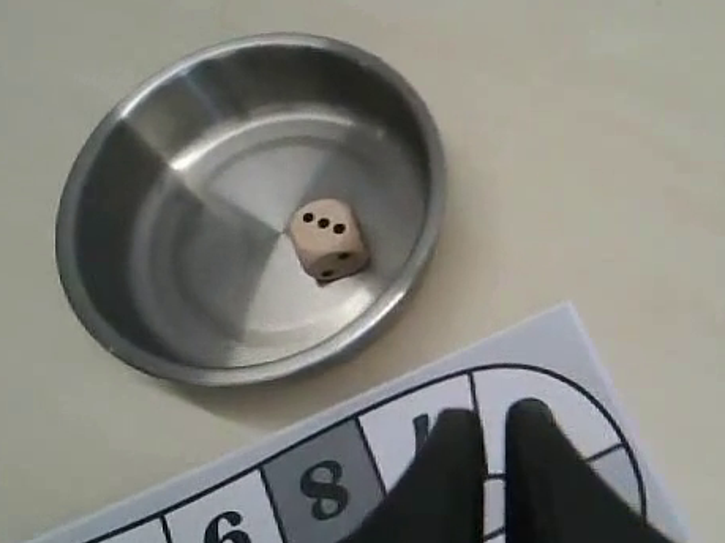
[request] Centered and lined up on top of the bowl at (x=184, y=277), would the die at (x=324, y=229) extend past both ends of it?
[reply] no
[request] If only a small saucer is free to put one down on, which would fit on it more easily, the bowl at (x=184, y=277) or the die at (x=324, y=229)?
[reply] the die
